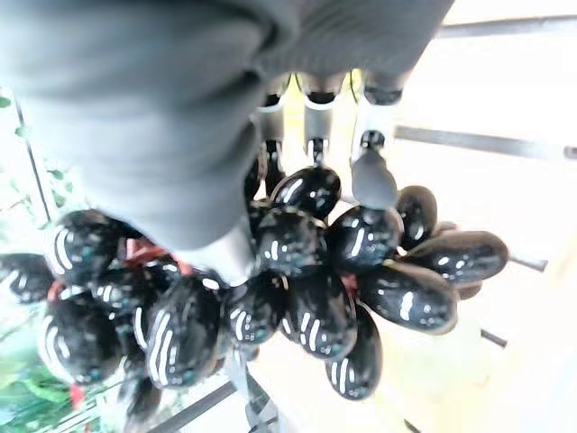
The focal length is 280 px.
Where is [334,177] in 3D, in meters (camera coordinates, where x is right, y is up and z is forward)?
(0.022, 0.019, 0.103)

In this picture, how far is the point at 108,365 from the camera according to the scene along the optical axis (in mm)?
78

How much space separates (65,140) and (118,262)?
61mm

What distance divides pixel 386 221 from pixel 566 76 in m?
0.21

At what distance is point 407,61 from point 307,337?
68 mm

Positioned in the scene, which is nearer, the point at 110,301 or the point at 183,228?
the point at 183,228

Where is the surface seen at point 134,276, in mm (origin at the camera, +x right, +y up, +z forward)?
(-43, -14, 87)

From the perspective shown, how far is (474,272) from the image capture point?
0.274ft

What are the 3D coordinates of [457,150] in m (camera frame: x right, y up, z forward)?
(0.153, 0.066, 0.239)

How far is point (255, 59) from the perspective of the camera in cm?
4.5

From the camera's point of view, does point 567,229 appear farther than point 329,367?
Yes

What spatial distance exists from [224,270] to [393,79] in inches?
2.51

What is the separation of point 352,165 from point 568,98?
0.19 metres

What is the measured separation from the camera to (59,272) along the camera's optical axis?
8.1 cm

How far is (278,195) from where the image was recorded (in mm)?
102

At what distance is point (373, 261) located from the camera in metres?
0.08

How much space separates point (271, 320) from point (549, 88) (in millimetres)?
241

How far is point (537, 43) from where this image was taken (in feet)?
0.60

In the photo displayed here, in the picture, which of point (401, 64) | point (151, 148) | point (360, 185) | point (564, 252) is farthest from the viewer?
point (564, 252)

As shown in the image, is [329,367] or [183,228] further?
[329,367]

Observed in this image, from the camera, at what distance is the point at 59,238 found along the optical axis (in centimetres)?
7.9

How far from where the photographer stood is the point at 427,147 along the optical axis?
256 mm

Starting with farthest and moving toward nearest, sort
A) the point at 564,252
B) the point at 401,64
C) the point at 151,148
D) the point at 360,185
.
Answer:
the point at 564,252 → the point at 360,185 → the point at 401,64 → the point at 151,148
